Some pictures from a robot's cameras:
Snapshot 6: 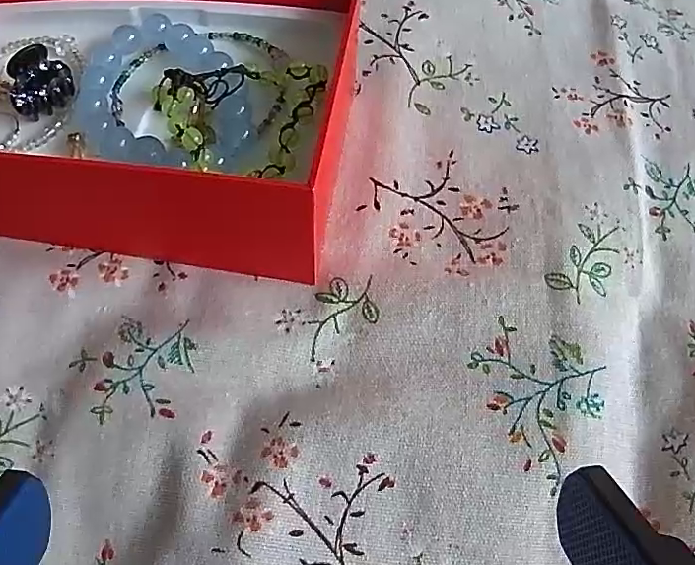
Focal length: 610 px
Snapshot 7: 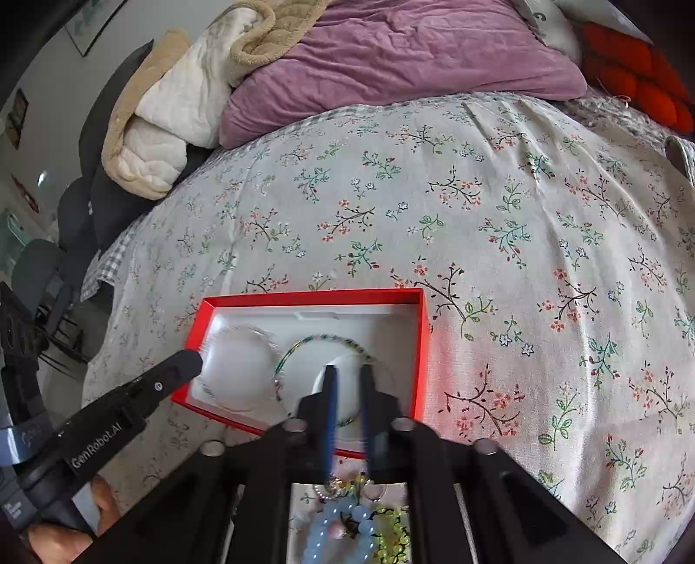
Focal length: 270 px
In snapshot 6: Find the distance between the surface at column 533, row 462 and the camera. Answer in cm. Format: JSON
{"value_cm": 17.2}

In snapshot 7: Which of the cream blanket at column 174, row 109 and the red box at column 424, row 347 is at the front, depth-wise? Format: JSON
{"value": "red box"}

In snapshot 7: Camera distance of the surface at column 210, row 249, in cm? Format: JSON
{"value_cm": 33.1}

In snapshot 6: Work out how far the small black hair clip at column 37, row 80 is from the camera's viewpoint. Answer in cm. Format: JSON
{"value_cm": 18.4}

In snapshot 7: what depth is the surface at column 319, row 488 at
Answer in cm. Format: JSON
{"value_cm": 15.3}

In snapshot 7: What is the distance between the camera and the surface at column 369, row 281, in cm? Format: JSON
{"value_cm": 21.7}

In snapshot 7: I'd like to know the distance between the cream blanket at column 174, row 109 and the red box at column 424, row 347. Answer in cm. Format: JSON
{"value_cm": 71.5}

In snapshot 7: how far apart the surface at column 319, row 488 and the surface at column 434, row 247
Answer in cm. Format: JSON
{"value_cm": 20.6}

